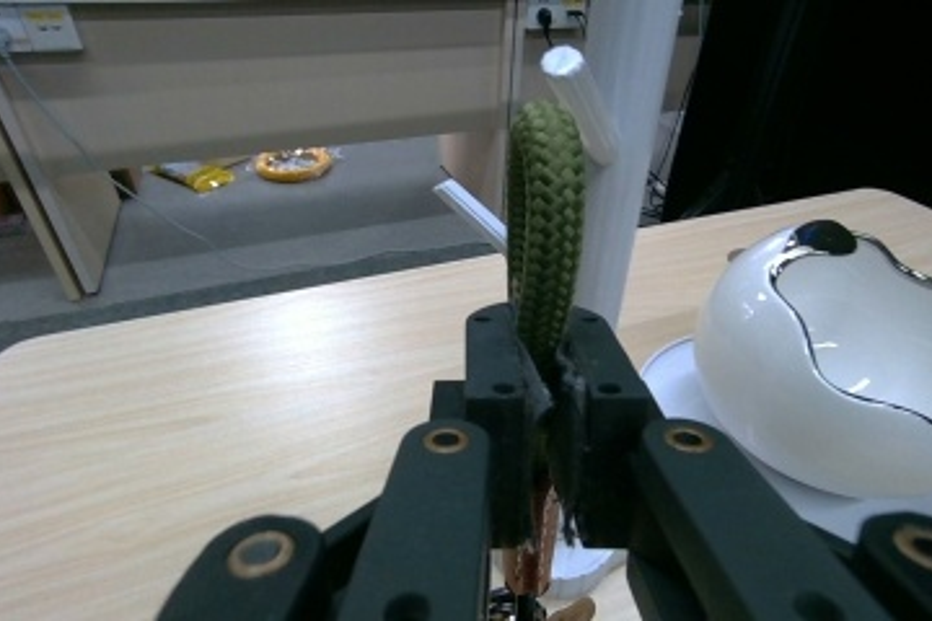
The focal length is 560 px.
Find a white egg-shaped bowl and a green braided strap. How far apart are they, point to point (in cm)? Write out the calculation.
White egg-shaped bowl: pixel (889, 337), depth ≈ 29.6 cm
Green braided strap: pixel (544, 187), depth ≈ 8.1 cm
Difference across the image ≈ 20.9 cm
Depth difference = 29.6 - 8.1 = 21.5 cm
Straight-line distance = √(difference across the image² + depth difference²) = √(20.9² + 21.5²) = 30.0 cm
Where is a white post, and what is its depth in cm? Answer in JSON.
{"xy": [632, 27], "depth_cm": 12.2}
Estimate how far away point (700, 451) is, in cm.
6.7
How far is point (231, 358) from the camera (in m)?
0.349
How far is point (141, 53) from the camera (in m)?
1.217
